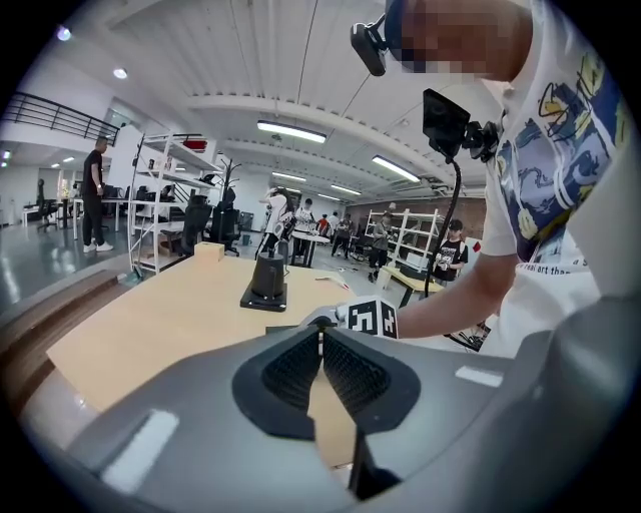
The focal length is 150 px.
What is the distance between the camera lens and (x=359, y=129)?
2025mm

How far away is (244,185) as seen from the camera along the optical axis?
195.96 inches

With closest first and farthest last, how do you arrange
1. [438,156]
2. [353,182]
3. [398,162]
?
[438,156], [398,162], [353,182]

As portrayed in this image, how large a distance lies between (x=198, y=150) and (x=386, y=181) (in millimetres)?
6962

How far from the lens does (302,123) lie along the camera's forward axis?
2309 millimetres

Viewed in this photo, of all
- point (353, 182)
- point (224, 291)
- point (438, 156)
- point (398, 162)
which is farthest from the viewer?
point (353, 182)

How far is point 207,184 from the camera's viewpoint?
2.480m

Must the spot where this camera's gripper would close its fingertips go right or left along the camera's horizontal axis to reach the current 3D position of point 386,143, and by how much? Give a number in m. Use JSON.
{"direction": "right", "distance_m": 1.147}

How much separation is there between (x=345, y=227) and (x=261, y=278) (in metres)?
4.413

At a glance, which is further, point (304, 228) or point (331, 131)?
point (304, 228)

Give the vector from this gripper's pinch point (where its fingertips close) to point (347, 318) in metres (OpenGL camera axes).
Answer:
(0.037, -0.051, -0.124)

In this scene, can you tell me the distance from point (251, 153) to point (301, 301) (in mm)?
5133

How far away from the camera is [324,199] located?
5323 mm

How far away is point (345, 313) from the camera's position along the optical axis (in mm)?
242

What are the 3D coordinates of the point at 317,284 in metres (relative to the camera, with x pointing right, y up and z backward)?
(-0.010, -0.169, -0.856)

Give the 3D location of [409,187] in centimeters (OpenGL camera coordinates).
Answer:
(244.8, 183.4, -358.4)

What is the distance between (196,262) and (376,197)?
526.3 centimetres

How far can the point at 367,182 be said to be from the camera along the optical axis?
4647mm

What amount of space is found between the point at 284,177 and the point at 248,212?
1.867 metres

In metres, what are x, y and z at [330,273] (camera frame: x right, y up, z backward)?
(0.075, -0.133, -1.086)

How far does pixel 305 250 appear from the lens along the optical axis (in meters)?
3.272

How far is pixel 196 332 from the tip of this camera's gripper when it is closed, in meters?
0.448

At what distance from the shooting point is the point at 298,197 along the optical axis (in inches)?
203.65

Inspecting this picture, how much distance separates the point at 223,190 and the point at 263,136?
2225 millimetres

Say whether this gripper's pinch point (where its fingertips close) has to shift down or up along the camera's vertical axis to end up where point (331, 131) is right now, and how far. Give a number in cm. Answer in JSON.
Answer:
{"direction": "up", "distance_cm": 244.2}

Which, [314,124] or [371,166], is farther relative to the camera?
[371,166]
